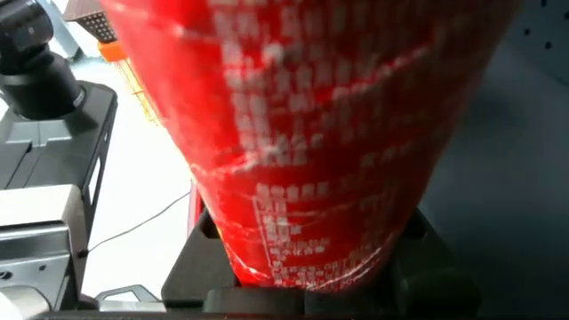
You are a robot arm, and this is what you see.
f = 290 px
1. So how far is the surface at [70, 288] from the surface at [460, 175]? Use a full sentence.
Measured in 3D, the distance from the surface at [70, 288] to the surface at [460, 175] is 384 millimeters.
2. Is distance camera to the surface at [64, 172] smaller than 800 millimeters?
yes
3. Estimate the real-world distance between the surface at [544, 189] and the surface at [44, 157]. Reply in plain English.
Straight-line distance, the surface at [544, 189] to the surface at [44, 157]: 520 millimeters.
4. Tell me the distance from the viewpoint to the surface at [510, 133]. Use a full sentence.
The surface at [510, 133] appears at a camera distance of 215 millimeters.
